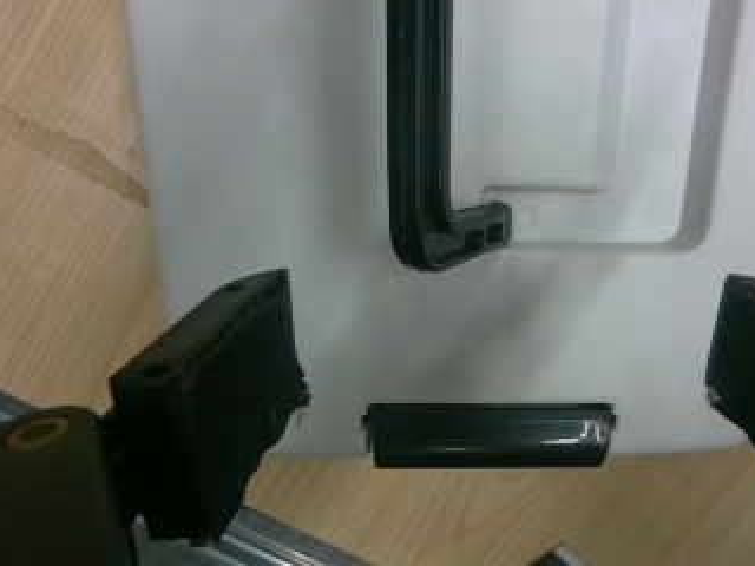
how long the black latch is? 2.7 in
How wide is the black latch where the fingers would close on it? 0.7 in
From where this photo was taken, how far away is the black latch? 5.7 in
